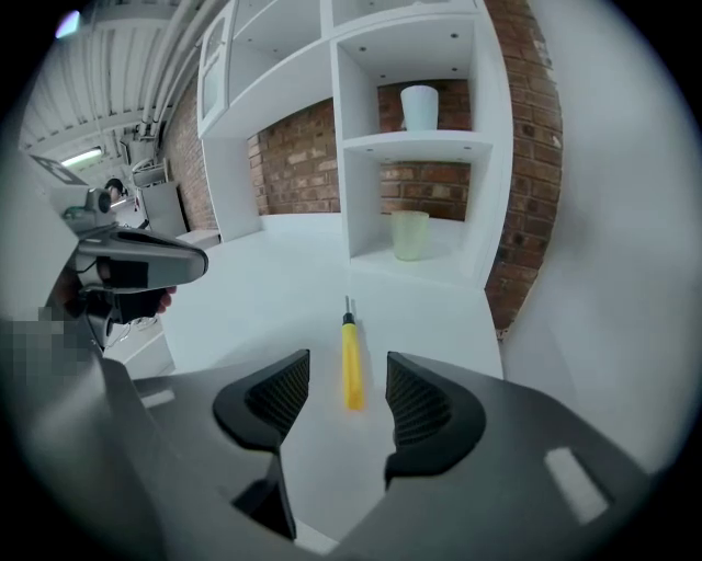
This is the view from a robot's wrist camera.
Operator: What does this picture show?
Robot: A gripper's two black-tipped jaws are held over a white surface where a yellow-handled screwdriver lies, in front of white shelves holding two cups against a brick wall.
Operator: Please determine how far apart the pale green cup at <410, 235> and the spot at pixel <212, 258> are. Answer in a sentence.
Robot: A straight line from the pale green cup at <410, 235> to the spot at pixel <212, 258> would be 68.4cm long.
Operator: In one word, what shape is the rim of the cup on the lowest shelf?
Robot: Round
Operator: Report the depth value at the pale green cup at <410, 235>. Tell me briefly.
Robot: The depth of the pale green cup at <410, 235> is 32.4cm.
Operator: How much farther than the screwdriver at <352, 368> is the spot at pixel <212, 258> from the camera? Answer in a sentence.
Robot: The camera's distance to the spot at pixel <212, 258> is greater than its distance to the screwdriver at <352, 368> by 37.7cm.
